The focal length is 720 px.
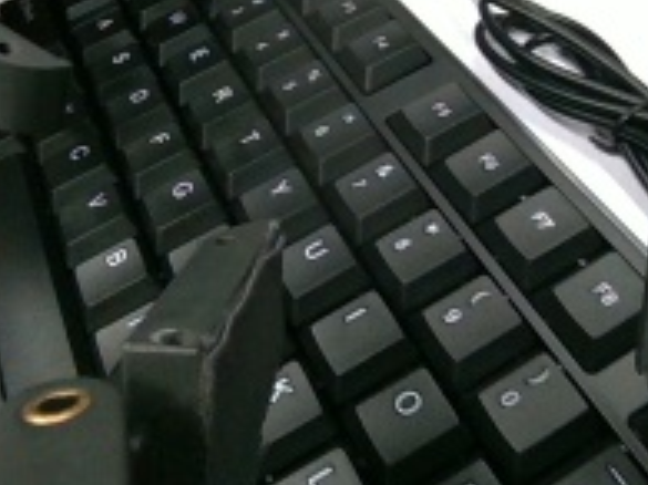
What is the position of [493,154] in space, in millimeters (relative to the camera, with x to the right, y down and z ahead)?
(36, -18, 148)

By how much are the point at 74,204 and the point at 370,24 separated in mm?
86

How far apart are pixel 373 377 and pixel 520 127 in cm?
6.4

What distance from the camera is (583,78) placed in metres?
0.17

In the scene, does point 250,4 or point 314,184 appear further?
point 250,4

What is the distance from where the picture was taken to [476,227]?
0.14 metres

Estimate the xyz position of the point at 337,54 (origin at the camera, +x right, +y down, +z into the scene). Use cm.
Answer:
(0.4, -4.8, 18.5)

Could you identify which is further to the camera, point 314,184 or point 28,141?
point 28,141

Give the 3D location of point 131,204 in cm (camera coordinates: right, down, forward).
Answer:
(-4.5, -0.9, 17.6)

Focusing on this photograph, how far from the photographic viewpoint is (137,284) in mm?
155

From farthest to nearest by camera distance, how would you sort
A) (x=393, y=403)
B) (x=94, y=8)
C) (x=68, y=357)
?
(x=94, y=8) → (x=68, y=357) → (x=393, y=403)

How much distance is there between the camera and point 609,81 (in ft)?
0.57

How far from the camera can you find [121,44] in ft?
0.68

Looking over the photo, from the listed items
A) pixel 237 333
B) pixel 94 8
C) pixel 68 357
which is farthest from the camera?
pixel 94 8

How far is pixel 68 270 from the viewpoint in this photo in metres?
0.17

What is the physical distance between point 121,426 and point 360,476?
6.9 cm

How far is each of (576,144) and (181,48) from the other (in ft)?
0.35

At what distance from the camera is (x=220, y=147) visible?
17.2 cm

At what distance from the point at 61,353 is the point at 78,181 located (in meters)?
0.05

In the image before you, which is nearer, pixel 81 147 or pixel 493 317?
pixel 493 317

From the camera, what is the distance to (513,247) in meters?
0.14

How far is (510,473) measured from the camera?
116mm

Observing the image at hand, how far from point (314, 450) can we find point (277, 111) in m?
0.09
